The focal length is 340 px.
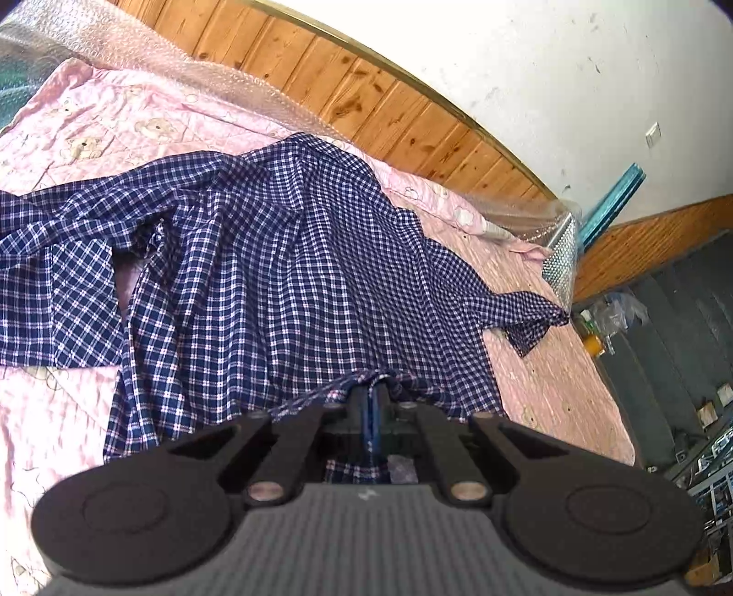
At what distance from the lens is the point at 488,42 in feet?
1.58

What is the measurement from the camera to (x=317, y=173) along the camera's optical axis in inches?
18.56

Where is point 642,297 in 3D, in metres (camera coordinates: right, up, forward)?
(1.644, 0.091, 1.564)

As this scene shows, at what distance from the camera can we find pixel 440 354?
419 mm

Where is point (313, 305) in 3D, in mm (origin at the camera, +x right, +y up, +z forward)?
(-52, 7, 316)

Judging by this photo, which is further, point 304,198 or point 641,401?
point 641,401

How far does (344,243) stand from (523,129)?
591 millimetres

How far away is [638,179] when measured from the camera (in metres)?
0.85

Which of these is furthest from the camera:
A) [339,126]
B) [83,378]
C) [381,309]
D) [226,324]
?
[339,126]

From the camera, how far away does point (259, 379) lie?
240 mm

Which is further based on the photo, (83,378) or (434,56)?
(434,56)

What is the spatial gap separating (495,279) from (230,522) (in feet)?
2.37

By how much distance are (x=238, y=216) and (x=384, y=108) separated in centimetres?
43.2

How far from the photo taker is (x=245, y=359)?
0.24m

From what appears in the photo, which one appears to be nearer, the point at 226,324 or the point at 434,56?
the point at 226,324

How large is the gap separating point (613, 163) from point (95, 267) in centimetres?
125.2

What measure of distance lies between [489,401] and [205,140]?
543 mm

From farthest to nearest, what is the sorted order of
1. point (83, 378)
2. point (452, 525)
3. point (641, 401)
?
1. point (641, 401)
2. point (83, 378)
3. point (452, 525)

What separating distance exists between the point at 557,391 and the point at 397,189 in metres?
0.51

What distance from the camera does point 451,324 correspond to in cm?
46.1

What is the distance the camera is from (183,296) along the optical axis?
251 millimetres

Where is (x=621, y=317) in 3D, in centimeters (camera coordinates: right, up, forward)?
(134.0, -2.2, 145.0)

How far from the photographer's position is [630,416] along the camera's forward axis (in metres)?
1.44
